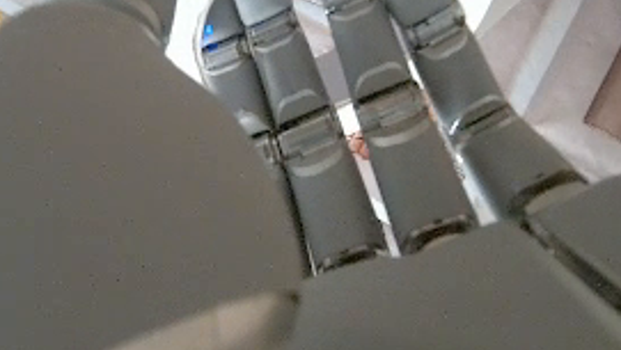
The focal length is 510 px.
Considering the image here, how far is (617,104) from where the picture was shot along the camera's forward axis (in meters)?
0.588

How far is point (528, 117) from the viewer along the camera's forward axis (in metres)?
0.589

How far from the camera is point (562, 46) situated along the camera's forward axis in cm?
57.8

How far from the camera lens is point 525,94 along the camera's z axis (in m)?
0.585

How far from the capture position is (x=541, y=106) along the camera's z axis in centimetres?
58.7

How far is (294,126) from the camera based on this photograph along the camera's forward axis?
0.119 m

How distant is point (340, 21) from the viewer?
121 mm

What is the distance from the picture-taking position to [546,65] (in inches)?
22.86
